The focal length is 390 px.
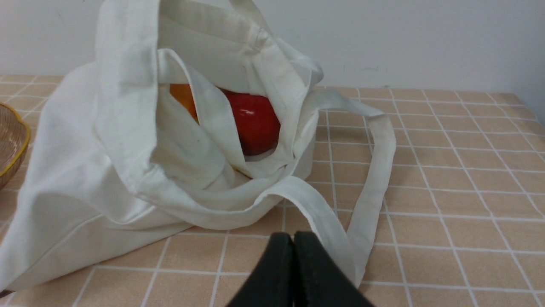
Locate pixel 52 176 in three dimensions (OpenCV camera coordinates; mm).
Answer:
(-151, 13, 266)

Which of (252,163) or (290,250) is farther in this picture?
(252,163)

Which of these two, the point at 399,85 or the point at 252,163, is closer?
the point at 252,163

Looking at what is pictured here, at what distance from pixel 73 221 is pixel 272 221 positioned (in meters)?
0.165

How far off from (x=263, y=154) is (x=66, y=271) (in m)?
0.208

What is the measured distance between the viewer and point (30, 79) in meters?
0.584

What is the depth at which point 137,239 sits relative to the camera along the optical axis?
1.030ft

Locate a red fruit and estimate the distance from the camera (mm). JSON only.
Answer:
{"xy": [255, 122], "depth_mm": 388}

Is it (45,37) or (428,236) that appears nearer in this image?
(428,236)

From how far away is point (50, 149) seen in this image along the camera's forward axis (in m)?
0.278

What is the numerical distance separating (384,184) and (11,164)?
351mm

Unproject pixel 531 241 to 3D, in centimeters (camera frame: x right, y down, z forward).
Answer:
(23.9, 7.8, 35.7)

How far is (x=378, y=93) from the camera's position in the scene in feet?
1.953

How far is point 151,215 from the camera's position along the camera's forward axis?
0.957 ft

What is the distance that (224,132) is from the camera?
1.045 feet

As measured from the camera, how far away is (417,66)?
592mm

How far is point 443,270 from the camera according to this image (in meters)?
0.324

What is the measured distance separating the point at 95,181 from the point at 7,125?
0.188 metres
